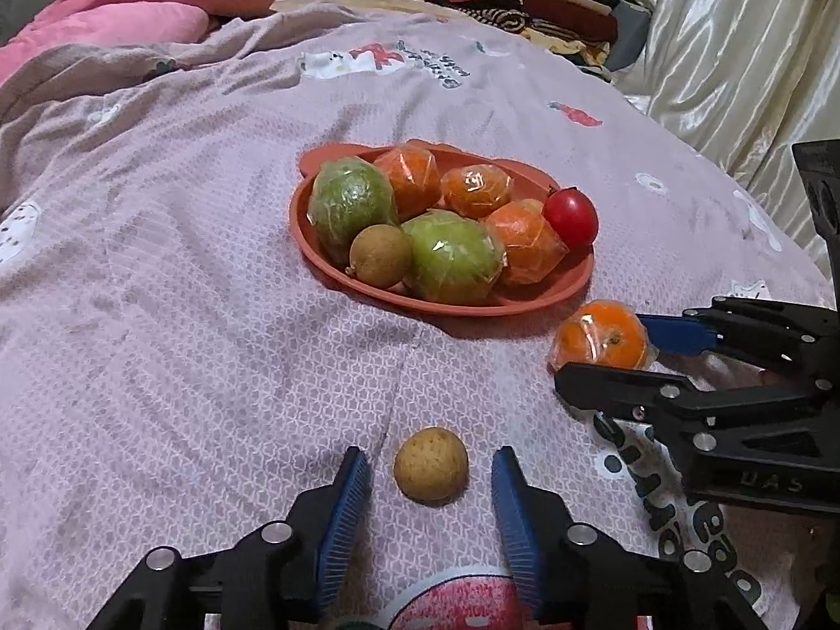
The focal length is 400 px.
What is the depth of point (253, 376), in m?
0.134
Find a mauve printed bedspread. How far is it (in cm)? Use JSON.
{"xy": [137, 338], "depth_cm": 13.0}
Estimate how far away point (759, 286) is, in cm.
21.9
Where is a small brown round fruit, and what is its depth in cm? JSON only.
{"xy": [430, 464], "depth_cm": 12.1}
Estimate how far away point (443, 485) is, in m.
0.121
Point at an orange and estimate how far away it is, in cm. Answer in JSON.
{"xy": [601, 338], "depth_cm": 14.7}
